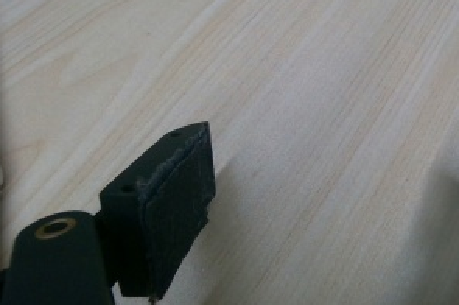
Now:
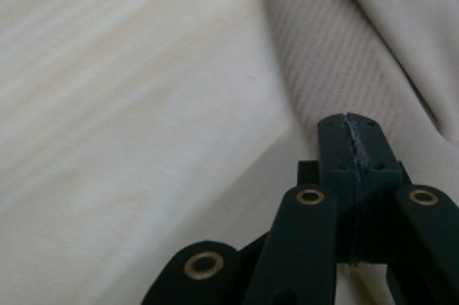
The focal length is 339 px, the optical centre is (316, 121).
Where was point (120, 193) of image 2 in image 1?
[22, 147]
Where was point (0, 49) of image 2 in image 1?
out of view
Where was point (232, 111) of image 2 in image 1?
[134, 63]
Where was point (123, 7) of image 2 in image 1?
out of view
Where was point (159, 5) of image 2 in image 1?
out of view
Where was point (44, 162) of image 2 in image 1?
out of view
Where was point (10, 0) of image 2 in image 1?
out of view
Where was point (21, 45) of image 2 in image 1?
out of view
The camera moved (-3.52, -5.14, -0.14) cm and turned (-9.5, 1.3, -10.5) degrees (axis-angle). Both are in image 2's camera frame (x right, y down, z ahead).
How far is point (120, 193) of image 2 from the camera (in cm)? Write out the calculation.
In image 1: (22, 147)
Lens distortion: small
Without the rotation = (22, 147) rotated by (9.5, -1.3, 10.5) degrees = (9, 34)
Parallax in y = 34 - 193 = -159 px
Pixels from centre = 34 - 121 = -87 px
Depth = (focal length * move down - pixels from centre * move ahead) / parallax = (339 * (-5.14) - (-87) * (-0.14)) / (-159) = (-1742.46 - 12.18) / (-159) = -1754.64 / (-159) = 11.0 cm
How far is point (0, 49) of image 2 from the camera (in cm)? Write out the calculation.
In image 1: out of view, so can't triangulate
Depth ≈ 12.0 cm
